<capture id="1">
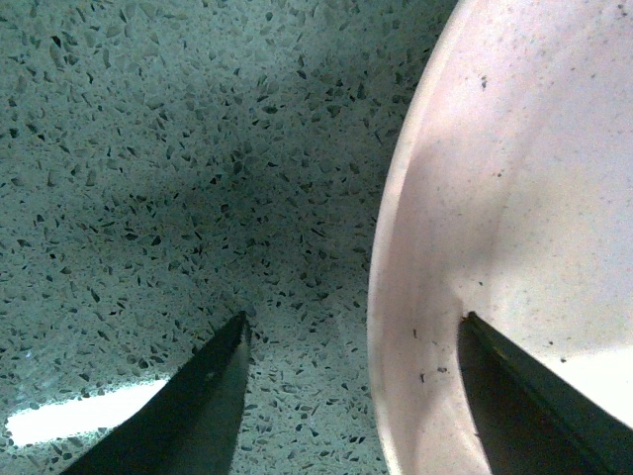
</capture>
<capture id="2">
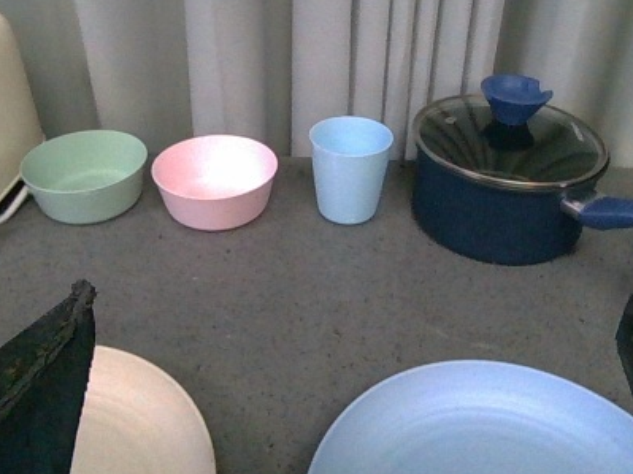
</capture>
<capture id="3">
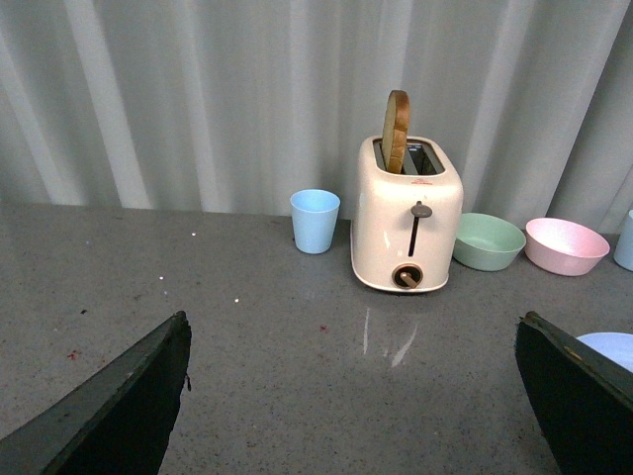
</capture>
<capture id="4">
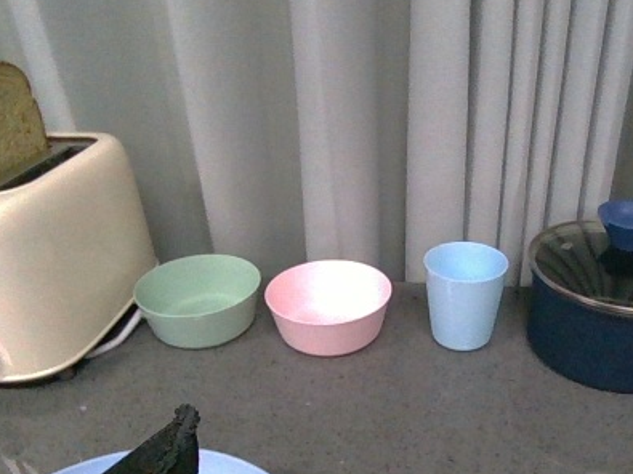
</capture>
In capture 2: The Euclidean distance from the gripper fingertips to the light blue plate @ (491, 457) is 330 millimetres.
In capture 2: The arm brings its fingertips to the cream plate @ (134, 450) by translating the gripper 106 millimetres to the left, 256 millimetres down and 160 millimetres forward.
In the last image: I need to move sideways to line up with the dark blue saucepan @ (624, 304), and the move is 161 millimetres to the right.
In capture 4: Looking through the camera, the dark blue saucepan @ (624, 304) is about 495 millimetres away.
